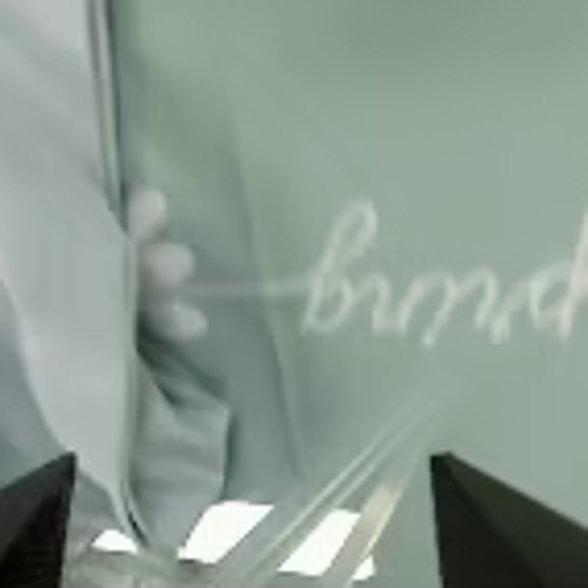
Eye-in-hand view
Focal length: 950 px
How far does the camera sit from pixel (465, 399) in cm? Number only.
28
Tell me: pixel (536, 204) or pixel (412, 519), which is nearer the camera?
pixel (536, 204)
Compute the depth of pixel (155, 432) in camera coordinates. Use cm. Number only.
31
